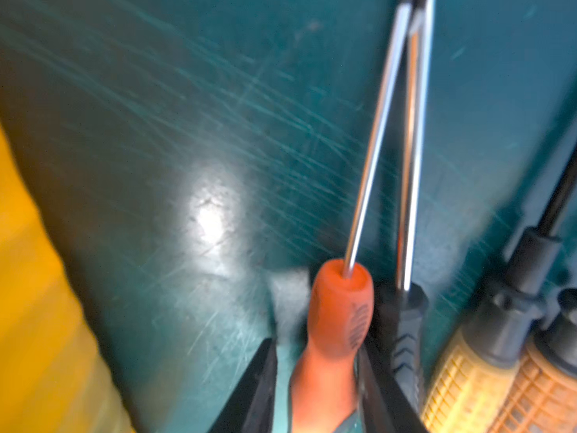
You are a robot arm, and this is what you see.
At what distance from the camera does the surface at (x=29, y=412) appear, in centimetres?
Around 6.8 centimetres.
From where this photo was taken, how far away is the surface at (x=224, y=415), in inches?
Around 2.5 inches.
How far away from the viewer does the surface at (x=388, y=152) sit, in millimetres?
Around 65 millimetres.
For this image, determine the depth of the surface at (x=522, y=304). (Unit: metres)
Around 0.068 metres.
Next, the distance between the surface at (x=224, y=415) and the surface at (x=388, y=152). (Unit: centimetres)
Around 7.2 centimetres.
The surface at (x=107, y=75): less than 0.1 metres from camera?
Yes.
